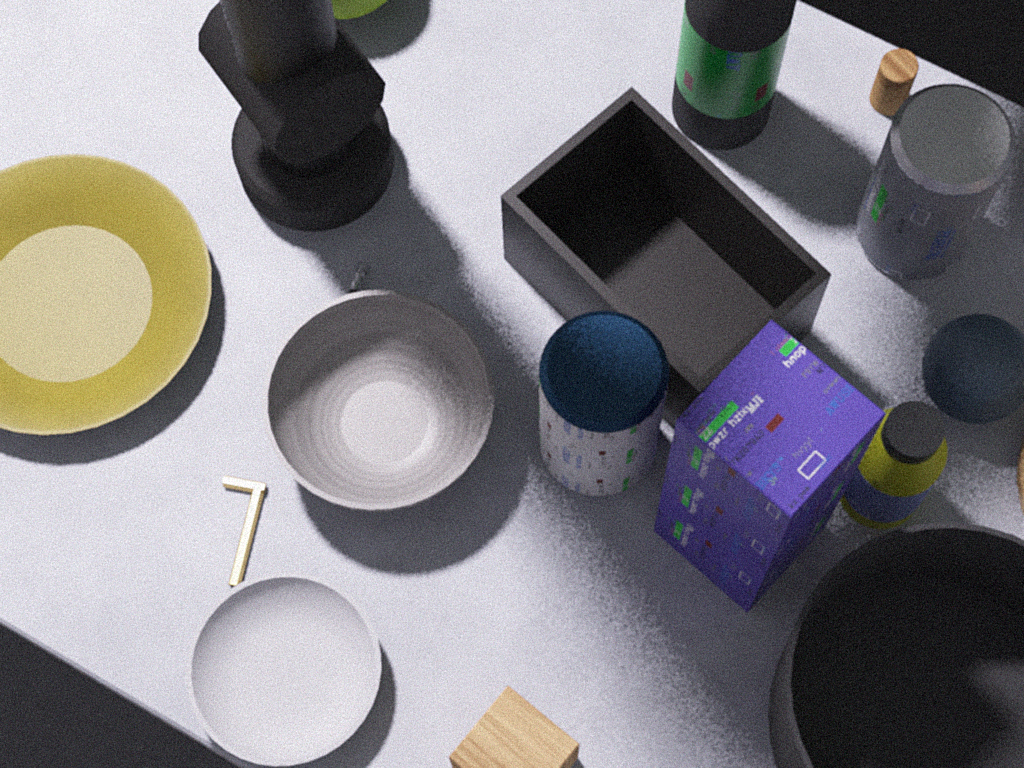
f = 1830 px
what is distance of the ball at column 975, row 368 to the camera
Around 98.8 cm.

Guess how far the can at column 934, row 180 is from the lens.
Roughly 95.6 cm.

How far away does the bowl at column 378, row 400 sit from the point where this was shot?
The camera is 104.5 cm from the bowl at column 378, row 400.

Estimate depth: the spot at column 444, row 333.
Its depth is about 103.1 cm.

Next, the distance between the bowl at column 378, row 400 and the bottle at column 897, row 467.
It's about 29.6 cm.

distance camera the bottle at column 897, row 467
Roughly 93.7 cm from the viewpoint.

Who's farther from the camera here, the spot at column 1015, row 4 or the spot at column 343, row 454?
The spot at column 1015, row 4 sits farther back.

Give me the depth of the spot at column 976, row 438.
Approximately 103.5 cm.

